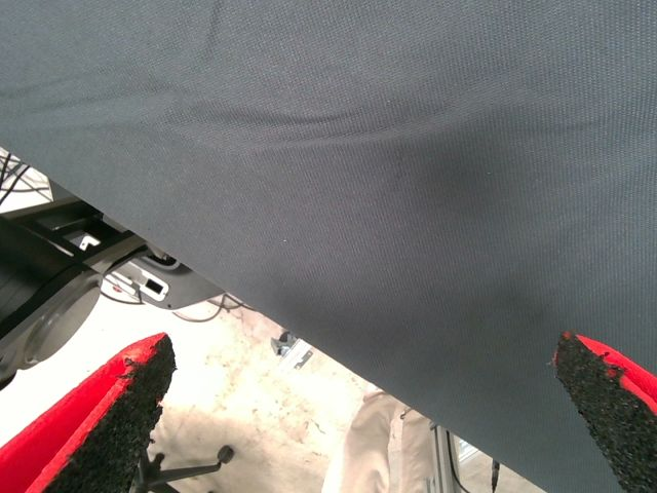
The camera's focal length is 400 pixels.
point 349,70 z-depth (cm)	12.7
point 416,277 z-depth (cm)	15.9
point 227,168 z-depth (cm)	14.8
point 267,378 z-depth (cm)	148.5
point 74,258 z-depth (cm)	45.6
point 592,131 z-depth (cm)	12.5
